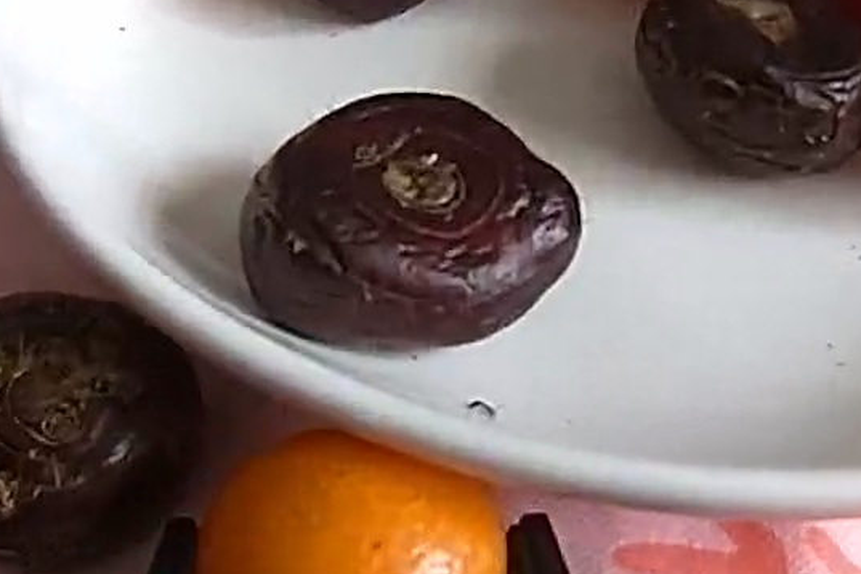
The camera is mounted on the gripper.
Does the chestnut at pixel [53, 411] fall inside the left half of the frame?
yes
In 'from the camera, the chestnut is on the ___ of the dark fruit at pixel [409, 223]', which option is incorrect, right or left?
right
